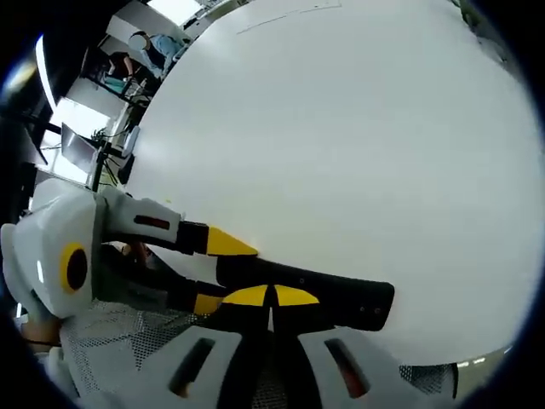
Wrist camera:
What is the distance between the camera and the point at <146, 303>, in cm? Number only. 10.0
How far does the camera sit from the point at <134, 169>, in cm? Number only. 41.2
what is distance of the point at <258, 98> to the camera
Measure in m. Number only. 0.208
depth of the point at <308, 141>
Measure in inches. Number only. 6.3
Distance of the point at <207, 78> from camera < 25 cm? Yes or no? no
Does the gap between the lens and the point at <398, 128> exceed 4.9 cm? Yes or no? yes
